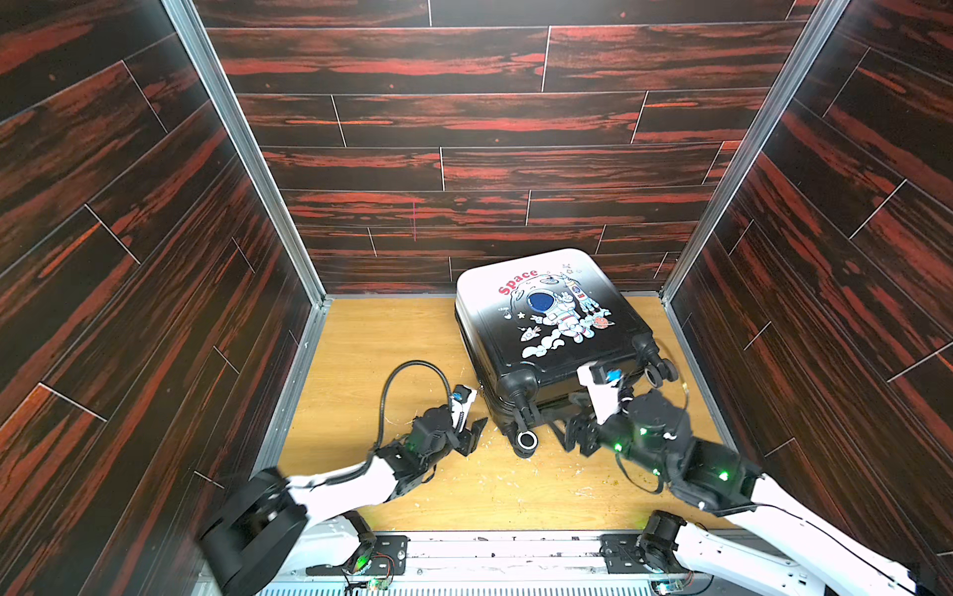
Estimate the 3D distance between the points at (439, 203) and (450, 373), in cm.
47.2
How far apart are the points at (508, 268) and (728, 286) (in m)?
0.58
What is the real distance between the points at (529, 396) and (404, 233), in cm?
59.6
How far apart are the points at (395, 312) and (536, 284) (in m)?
0.49
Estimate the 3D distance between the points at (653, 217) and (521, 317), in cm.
51.5
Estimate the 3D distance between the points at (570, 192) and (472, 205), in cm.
26.1
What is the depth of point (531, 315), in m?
0.86
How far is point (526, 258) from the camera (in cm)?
101.1
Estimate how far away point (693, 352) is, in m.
1.14
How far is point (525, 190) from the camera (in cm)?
95.2
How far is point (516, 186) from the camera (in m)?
0.94
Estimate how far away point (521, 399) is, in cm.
75.2
